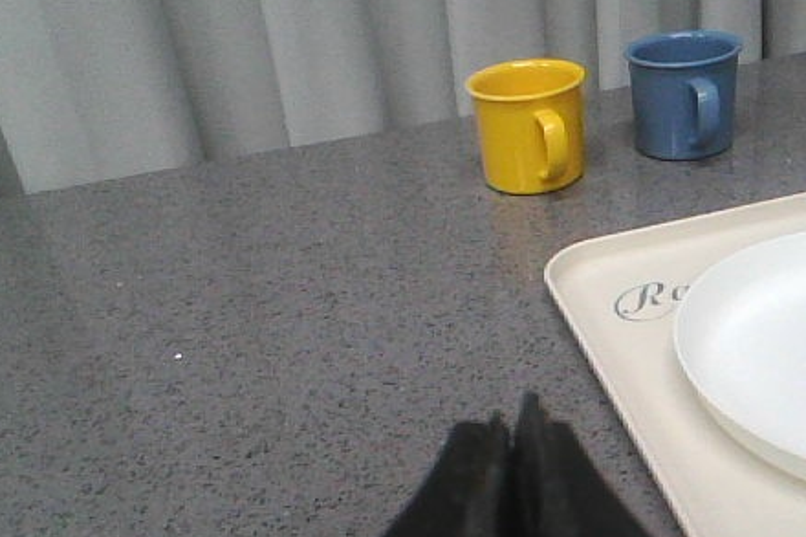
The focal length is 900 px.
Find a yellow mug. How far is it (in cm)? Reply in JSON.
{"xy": [528, 101], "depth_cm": 55.4}
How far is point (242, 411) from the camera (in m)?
0.411
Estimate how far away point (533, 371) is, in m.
0.416
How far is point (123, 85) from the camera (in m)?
0.672
